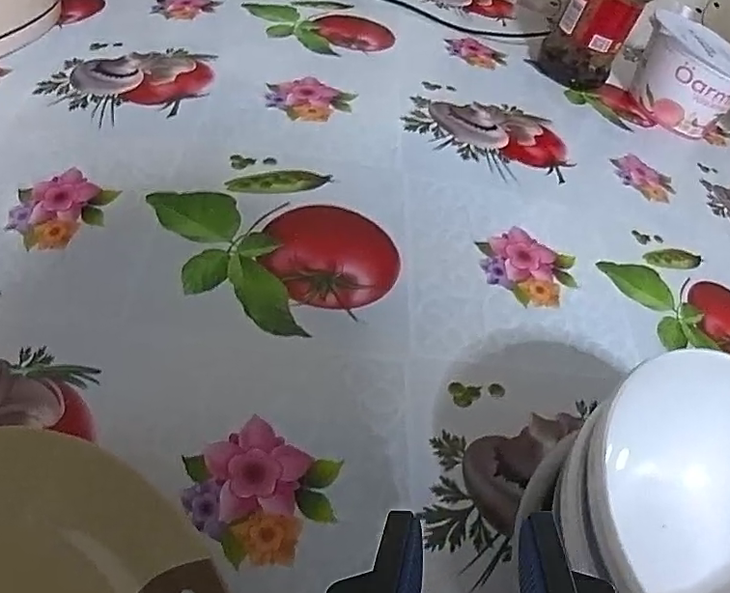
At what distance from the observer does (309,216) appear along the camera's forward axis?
0.983 feet

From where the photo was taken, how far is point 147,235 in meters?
0.273

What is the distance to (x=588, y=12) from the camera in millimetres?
421

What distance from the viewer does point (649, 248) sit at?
34.7 cm

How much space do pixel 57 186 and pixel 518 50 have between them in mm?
401

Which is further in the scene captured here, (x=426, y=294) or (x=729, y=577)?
(x=426, y=294)

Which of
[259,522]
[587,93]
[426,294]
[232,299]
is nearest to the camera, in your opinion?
[259,522]

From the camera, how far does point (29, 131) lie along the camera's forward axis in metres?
0.307

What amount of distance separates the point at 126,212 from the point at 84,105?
10.8 centimetres

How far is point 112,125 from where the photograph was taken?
321 mm

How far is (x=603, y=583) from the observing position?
3.28 inches

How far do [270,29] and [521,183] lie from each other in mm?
233

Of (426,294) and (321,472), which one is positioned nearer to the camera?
(321,472)

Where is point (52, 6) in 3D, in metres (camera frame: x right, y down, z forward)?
(-0.253, -0.233, 0.383)

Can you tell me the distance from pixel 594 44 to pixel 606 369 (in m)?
0.303

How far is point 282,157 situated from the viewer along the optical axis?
0.325 m

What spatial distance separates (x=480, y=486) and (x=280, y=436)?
81 mm

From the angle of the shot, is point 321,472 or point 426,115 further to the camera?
point 426,115

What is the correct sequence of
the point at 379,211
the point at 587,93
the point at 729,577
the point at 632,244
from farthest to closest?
the point at 587,93
the point at 632,244
the point at 379,211
the point at 729,577

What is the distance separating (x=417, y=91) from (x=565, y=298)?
19.3 centimetres

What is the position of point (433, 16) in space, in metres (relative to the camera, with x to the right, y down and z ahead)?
(0.052, -0.257, 0.500)

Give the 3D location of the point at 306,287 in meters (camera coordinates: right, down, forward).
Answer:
(-0.027, -0.004, 0.271)

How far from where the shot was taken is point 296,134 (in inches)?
13.44
